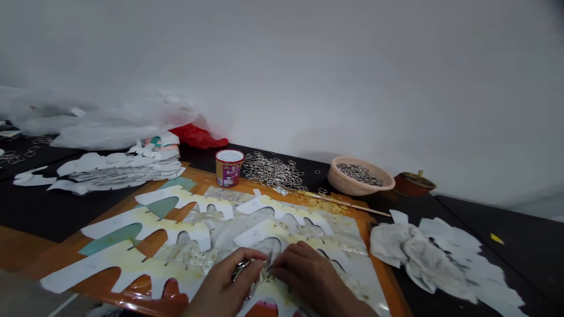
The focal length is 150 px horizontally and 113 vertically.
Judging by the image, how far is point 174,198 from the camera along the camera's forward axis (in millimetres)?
327

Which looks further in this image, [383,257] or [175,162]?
[175,162]

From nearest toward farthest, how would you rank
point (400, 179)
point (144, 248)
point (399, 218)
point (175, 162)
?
point (144, 248) → point (175, 162) → point (399, 218) → point (400, 179)

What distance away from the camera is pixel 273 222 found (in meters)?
0.349

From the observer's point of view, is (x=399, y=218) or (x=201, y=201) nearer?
(x=201, y=201)

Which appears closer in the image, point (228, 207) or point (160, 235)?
point (160, 235)

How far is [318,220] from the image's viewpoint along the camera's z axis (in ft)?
1.285

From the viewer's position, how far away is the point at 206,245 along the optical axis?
26.1 centimetres

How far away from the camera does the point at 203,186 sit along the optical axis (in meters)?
0.390

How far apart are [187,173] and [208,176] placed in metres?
0.068

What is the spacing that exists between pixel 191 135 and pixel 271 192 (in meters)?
0.390

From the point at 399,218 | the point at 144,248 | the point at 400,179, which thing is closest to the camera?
the point at 144,248

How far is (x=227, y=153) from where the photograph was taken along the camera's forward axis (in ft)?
1.220

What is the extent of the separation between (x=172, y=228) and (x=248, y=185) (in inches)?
9.05

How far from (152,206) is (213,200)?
5.43 inches

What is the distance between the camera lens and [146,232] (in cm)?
24.8

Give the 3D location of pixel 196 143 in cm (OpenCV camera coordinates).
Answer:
(-31.8, -7.7, 50.9)

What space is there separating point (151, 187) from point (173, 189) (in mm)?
60

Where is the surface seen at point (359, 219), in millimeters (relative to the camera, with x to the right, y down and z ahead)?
(203, 221, 441)

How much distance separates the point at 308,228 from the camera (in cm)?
36.6

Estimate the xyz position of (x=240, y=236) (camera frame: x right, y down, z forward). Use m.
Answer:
(-0.088, 0.218, 0.298)

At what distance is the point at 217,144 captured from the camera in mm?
553

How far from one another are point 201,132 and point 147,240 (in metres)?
0.452
